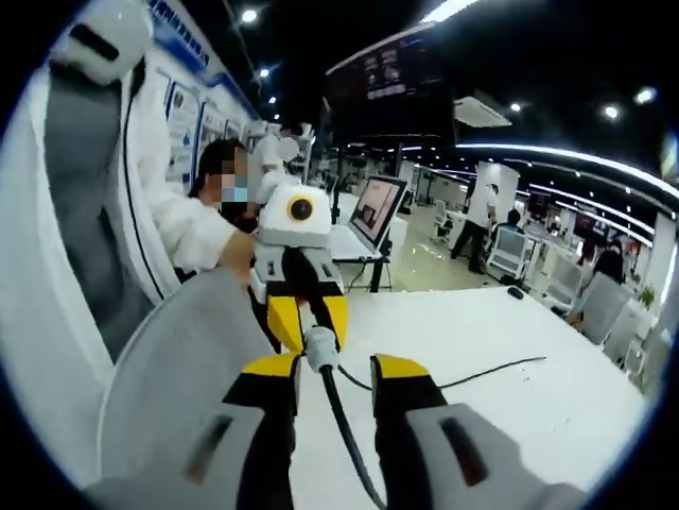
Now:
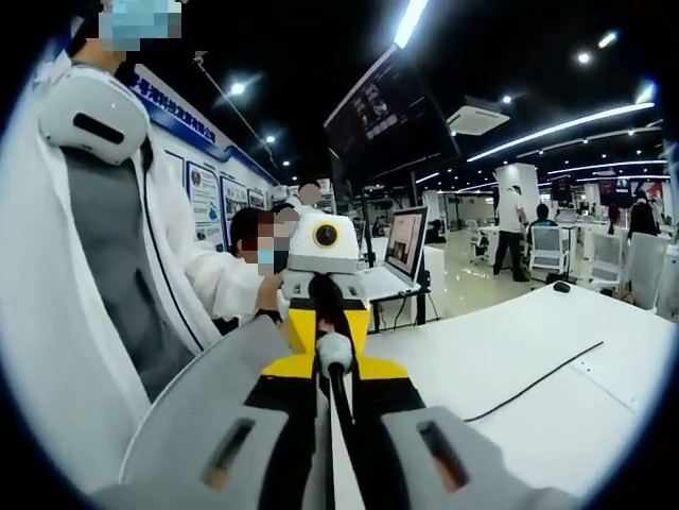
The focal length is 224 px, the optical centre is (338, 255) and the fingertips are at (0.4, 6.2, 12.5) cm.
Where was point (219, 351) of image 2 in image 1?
[181, 305]
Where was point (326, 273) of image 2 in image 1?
[297, 247]
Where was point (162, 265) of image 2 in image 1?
[132, 206]
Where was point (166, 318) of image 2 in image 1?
[129, 264]
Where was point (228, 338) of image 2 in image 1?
[189, 290]
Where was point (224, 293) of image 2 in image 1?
[187, 244]
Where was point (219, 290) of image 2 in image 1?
[183, 241]
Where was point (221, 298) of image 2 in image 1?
[184, 248]
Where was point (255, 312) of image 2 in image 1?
[215, 265]
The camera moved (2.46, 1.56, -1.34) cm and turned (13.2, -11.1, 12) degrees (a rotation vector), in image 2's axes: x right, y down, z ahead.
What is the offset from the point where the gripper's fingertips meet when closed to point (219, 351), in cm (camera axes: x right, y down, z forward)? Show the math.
In image 1: (181, 305)
Lens distortion: too large to triangulate
Estimated depth ≈ 25.2 cm
Right of the camera ≈ -16.1 cm
Down from the camera ≈ 12.9 cm
From the fingertips = (right, down, depth) - fingertips = (-16.1, 12.9, 25.2) - (0.4, 6.2, 12.5) = (-16.5, 6.7, 12.7) cm
Between the fingers? no
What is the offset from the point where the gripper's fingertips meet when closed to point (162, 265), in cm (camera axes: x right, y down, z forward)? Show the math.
In image 1: (132, 206)
Lens distortion: too large to triangulate
Estimated depth ≈ 22.2 cm
Right of the camera ≈ -22.5 cm
Down from the camera ≈ 1.2 cm
From the fingertips = (right, down, depth) - fingertips = (-22.5, 1.2, 22.2) - (0.4, 6.2, 12.5) = (-22.9, -5.0, 9.7) cm
Between the fingers? no
